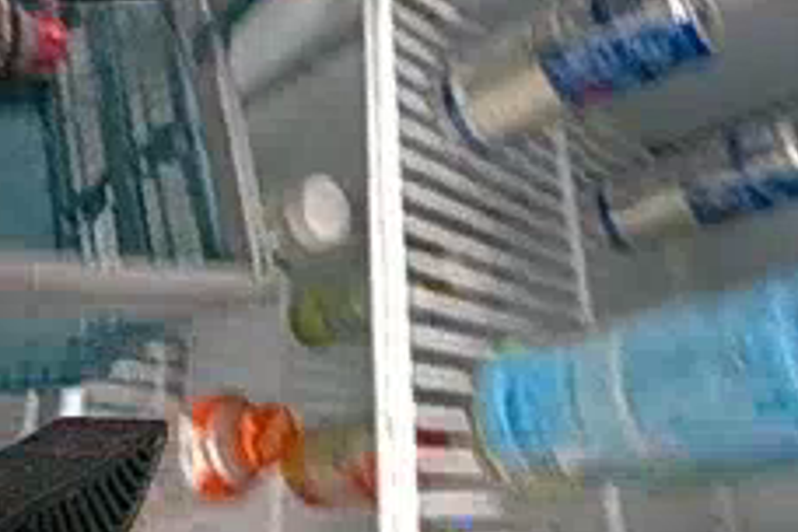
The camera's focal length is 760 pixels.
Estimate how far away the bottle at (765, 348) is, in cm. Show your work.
Physical size ≈ 6.4 cm
Edge pixels: (759, 283), (777, 464)
Apparent size = √((777 − 759)² + (464 − 283)²) = 182 px
Distance = focal length × physical size / apparent size = 760 × 6.4 / 182 = 26.7 cm
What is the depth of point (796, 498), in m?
0.505
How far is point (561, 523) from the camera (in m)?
0.373
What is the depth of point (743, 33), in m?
0.483
